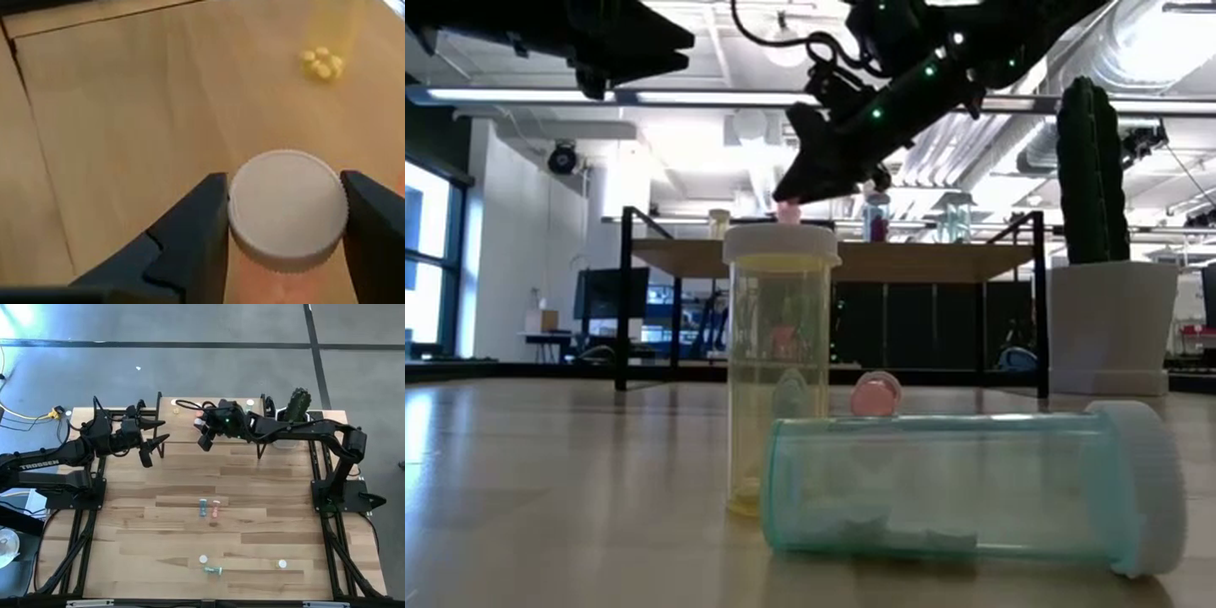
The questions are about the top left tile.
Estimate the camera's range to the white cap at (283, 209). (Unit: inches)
3.7 in
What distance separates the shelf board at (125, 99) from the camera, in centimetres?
19.7 cm
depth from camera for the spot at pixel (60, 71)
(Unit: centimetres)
20.5 cm
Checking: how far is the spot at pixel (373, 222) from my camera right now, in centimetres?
8.1 cm
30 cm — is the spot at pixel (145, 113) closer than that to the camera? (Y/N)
Y
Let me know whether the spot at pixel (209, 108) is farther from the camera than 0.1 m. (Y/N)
Y
